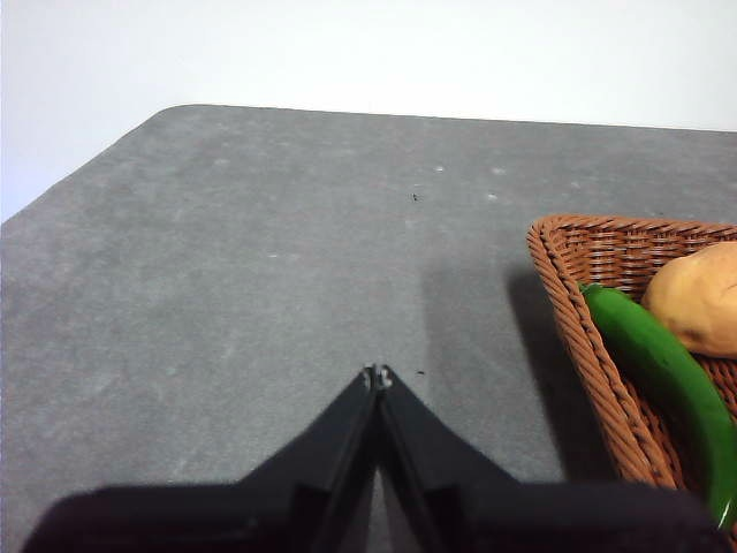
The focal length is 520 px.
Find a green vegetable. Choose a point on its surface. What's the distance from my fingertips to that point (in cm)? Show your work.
Where the fingertips would meet: at (376, 382), depth ≈ 13.3 cm
Green vegetable: at (659, 363), depth ≈ 26.2 cm
Forward = object depth − fingertip depth = 26.2 − 13.3 = 12.9 cm
Right of the fingertips ≈ 14.1 cm
Down from the fingertips ≈ 1.6 cm
Total distance = √(forward² + right² + down²) = √(12.9² + 14.1² + 1.6²) = 19.2 cm
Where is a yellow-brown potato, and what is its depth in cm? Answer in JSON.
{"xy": [692, 293], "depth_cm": 28.8}
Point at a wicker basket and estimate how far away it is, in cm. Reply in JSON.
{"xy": [617, 252], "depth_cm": 34.3}
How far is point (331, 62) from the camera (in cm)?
69.6
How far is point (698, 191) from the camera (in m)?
0.55
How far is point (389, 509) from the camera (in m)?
0.11
